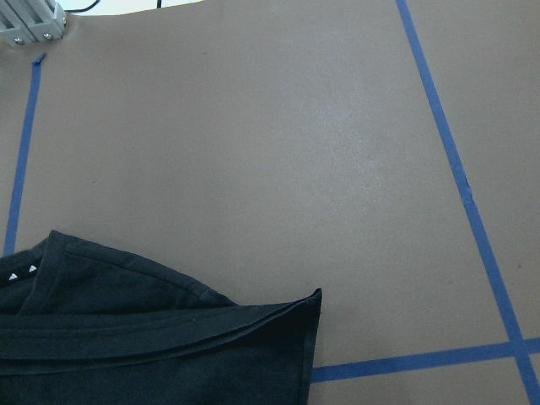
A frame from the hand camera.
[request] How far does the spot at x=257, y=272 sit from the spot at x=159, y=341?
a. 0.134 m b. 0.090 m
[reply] b
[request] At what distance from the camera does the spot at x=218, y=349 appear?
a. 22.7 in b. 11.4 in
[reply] b
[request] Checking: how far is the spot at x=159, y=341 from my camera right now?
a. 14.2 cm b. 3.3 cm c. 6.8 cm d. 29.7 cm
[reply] d
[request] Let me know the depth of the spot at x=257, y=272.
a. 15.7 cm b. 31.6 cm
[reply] b
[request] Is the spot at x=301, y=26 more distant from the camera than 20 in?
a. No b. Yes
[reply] a
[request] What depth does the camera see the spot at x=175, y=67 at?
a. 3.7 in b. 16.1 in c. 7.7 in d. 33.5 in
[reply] b
